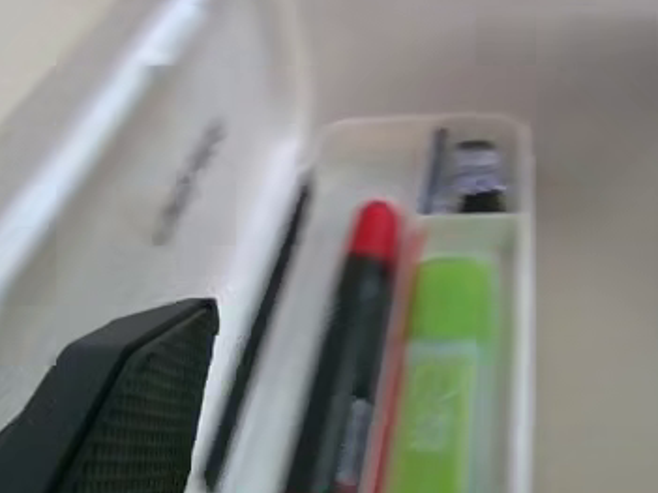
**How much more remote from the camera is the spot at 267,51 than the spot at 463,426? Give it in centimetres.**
6.9 cm

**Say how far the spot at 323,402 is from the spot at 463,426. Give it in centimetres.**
3.9 cm

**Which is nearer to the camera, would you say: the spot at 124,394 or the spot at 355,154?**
The spot at 124,394

